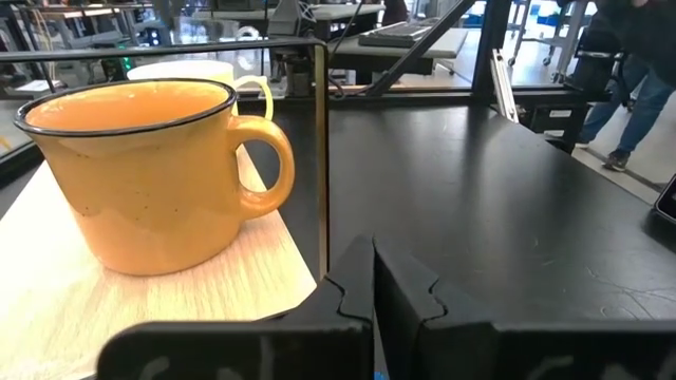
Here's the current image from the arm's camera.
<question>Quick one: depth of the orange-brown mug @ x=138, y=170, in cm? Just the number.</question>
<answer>17.2</answer>
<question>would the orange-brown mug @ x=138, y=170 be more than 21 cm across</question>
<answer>No</answer>
